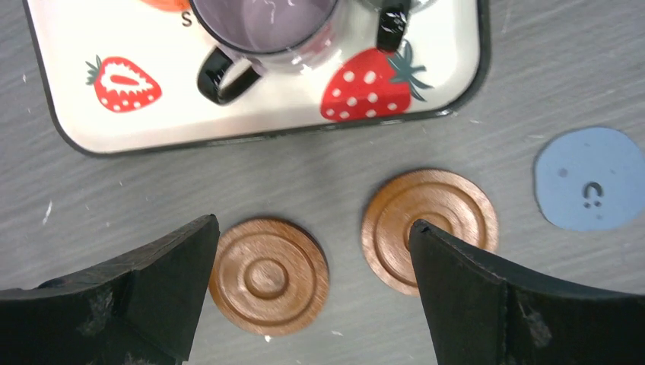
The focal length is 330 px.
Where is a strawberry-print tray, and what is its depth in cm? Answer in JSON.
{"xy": [122, 57], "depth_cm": 27.5}
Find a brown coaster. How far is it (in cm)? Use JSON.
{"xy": [430, 195], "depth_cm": 26.4}
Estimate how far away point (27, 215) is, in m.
0.31
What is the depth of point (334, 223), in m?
0.29
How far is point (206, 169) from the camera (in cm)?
28.8
